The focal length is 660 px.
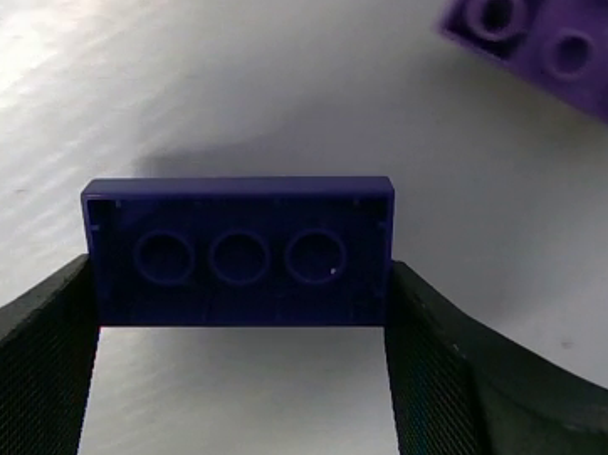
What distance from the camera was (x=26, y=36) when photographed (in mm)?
142

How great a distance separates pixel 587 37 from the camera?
4.75 inches

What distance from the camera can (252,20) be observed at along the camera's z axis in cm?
14.0

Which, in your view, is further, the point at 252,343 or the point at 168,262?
the point at 252,343

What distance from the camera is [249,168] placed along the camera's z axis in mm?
153

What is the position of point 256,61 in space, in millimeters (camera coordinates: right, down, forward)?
(-11, -37, 143)

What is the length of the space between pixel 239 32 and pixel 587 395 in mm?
100

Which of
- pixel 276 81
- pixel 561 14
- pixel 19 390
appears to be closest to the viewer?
pixel 19 390

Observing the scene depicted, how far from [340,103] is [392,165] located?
1.9 centimetres

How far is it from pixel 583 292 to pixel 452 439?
8.5 centimetres

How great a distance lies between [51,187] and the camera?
156 millimetres

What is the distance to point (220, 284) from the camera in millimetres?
139

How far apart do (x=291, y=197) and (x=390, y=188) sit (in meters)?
0.02

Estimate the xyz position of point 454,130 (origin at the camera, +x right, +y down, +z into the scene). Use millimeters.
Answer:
(34, -22, 148)

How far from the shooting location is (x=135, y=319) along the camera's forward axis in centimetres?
14.1

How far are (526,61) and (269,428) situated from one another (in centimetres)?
11.5

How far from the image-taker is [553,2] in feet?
0.39

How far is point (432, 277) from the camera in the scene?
16.2cm

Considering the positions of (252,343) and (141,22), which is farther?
(252,343)

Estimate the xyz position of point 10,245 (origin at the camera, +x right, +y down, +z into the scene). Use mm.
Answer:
(-74, 5, 162)

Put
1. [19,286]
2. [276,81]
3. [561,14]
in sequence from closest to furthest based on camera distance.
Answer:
[561,14]
[276,81]
[19,286]

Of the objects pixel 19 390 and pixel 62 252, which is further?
pixel 62 252

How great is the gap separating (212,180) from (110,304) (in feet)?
0.11
